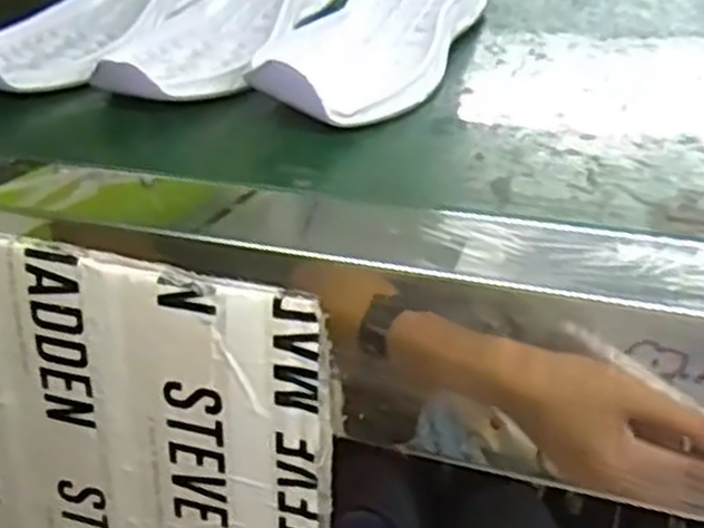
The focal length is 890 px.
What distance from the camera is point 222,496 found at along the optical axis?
36.7 cm

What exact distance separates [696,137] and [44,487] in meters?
0.331

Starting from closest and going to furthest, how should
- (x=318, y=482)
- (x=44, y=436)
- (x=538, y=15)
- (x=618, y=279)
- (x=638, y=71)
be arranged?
(x=618, y=279) < (x=318, y=482) < (x=44, y=436) < (x=638, y=71) < (x=538, y=15)

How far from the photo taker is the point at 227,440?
0.354 meters

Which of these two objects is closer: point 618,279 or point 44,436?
point 618,279

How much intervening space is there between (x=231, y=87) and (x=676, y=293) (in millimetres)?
254

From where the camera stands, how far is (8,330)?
0.374m

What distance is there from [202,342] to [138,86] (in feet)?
0.520

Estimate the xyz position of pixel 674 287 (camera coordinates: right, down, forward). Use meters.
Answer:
(0.100, 0.008, 0.284)

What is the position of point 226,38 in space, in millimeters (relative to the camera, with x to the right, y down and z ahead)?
(-73, -131, 518)

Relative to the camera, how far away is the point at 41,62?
503 mm

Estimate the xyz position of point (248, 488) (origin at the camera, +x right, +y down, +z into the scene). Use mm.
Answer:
(-42, 91, 361)

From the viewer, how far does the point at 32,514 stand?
416 mm

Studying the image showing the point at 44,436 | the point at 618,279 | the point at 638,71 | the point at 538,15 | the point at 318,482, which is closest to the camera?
the point at 618,279

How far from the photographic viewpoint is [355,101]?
40.9 centimetres

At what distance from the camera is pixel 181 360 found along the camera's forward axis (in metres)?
0.347

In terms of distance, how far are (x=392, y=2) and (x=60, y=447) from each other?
0.321 m

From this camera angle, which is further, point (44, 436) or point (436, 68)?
point (436, 68)

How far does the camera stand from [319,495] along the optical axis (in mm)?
350

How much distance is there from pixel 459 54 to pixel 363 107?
0.358 ft

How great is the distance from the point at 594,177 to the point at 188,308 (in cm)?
17.1

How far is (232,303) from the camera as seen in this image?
32.8 cm

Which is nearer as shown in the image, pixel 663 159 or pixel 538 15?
pixel 663 159
